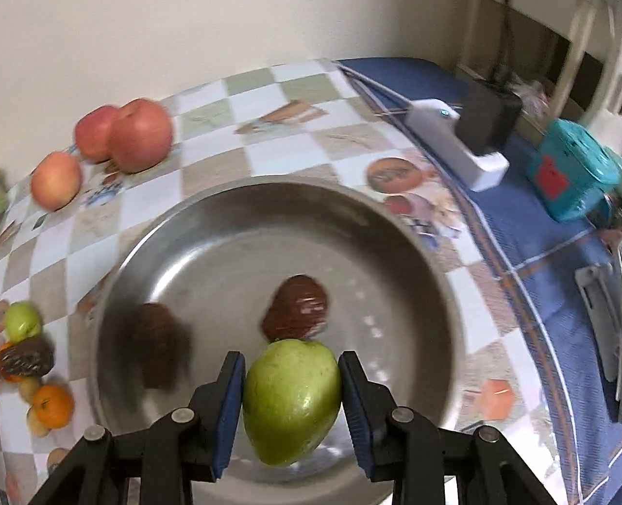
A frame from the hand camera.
range to the green fruit at x=290, y=401: 9.1 centimeters
range to the steel bowl at x=416, y=251: 17.7 centimeters
range to pixel x=436, y=369: 15.1 centimeters
range to pixel x=382, y=258: 19.6 centimeters
range to pixel x=191, y=436: 6.5 centimeters
range to pixel x=345, y=297: 19.6 centimeters
nearer item, pixel x=525, y=198 vs pixel x=400, y=78: Pixel x=525, y=198
